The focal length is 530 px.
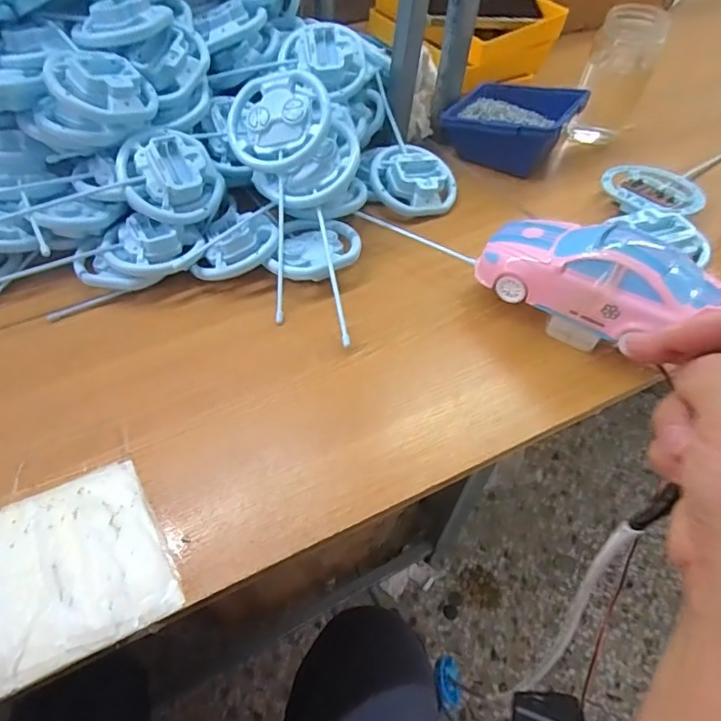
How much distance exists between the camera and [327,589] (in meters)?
1.101

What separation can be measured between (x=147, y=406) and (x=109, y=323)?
130 millimetres

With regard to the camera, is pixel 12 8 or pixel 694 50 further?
pixel 694 50

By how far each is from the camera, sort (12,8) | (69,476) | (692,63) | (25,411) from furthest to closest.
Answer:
(692,63) > (12,8) > (25,411) > (69,476)

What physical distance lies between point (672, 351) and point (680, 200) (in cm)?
48.8

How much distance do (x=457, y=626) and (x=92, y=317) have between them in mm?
923

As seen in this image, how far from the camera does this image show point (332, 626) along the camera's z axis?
0.537 metres

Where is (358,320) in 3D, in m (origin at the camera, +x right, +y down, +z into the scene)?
(-0.005, -0.036, 0.532)

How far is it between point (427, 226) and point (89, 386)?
41.2 cm

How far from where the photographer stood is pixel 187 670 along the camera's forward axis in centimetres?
94.6

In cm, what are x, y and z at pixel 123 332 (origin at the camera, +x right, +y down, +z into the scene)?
(-24.3, -2.8, 52.0)

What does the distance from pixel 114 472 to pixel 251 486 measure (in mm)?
115

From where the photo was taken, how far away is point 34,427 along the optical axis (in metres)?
0.440

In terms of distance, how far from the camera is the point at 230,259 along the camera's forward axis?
1.810 ft

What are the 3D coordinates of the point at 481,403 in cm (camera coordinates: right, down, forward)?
(10.0, 4.0, 47.3)

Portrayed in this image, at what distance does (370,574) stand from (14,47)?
104.5 cm

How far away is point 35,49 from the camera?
558mm

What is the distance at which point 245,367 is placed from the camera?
19.27 inches

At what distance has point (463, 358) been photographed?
1.696ft

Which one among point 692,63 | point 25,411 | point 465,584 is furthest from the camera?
point 465,584

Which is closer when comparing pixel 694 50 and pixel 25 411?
pixel 25 411

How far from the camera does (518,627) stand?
1077 mm

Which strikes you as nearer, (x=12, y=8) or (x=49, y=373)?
(x=49, y=373)
